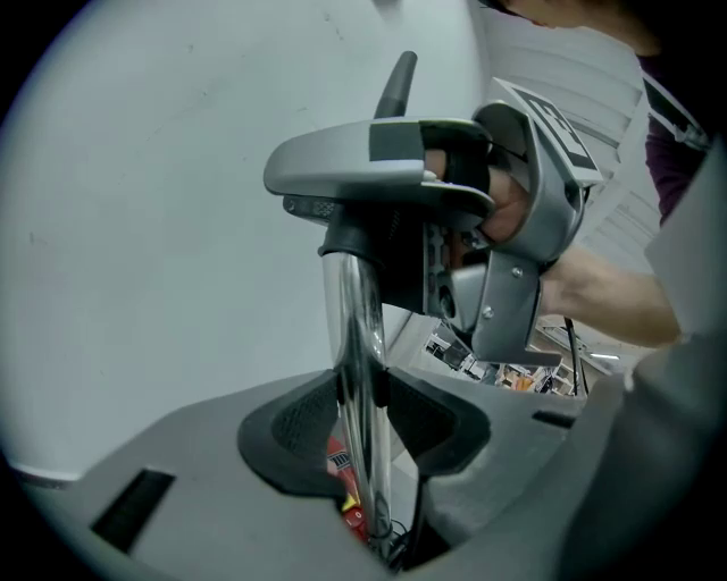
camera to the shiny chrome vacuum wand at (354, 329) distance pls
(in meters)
0.085 meters
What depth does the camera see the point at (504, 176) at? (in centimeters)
7.2 centimeters
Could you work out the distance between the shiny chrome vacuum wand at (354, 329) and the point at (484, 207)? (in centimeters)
9.8 centimeters
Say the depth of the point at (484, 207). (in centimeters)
7.9 centimeters
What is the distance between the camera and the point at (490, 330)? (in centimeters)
8.7 centimeters
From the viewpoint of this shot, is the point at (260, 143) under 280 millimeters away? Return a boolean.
true
